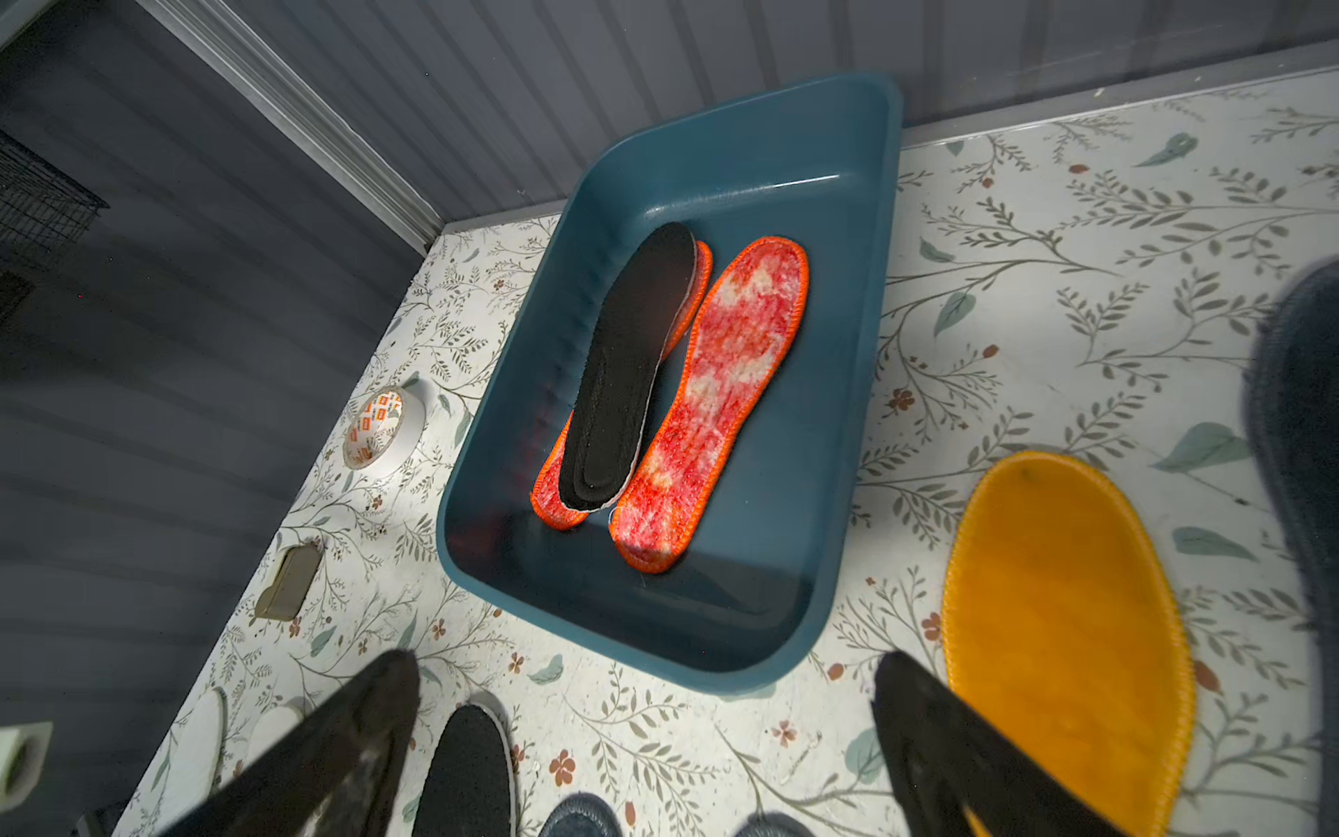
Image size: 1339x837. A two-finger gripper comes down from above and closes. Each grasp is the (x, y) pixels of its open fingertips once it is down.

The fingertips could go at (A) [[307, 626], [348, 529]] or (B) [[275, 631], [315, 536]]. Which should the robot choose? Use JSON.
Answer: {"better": "B", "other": "misses"}

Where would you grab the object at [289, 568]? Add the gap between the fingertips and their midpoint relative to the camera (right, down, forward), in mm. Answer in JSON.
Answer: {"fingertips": [[276, 630], [317, 537]], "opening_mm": 82, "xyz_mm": [-343, 157, 459]}

